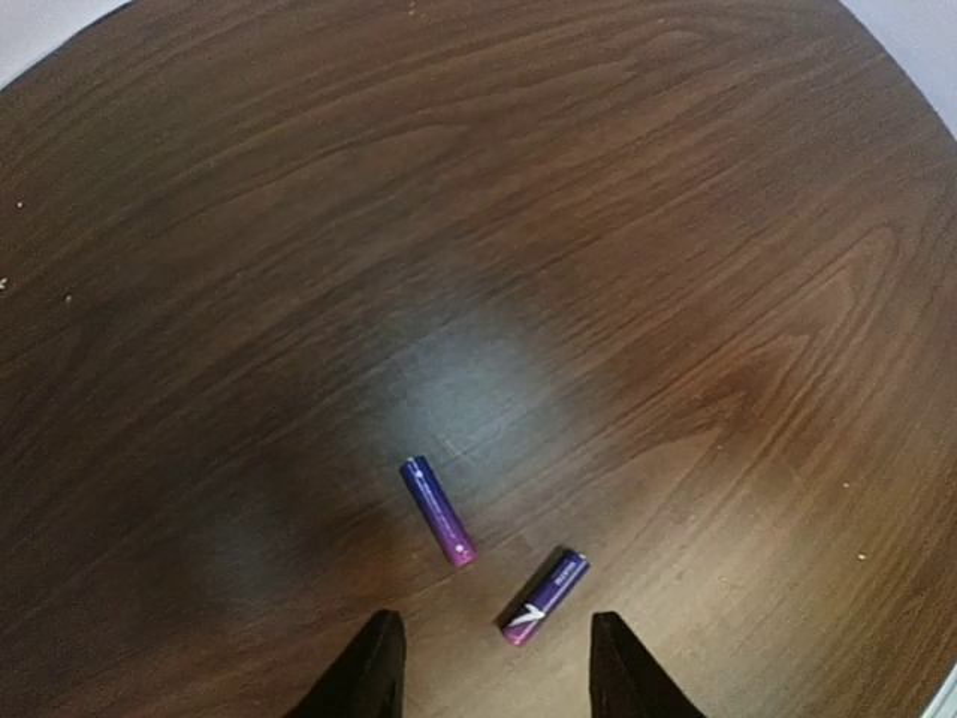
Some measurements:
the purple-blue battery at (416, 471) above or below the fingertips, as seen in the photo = above
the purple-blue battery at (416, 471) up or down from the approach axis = down
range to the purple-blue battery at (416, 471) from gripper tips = 9 cm
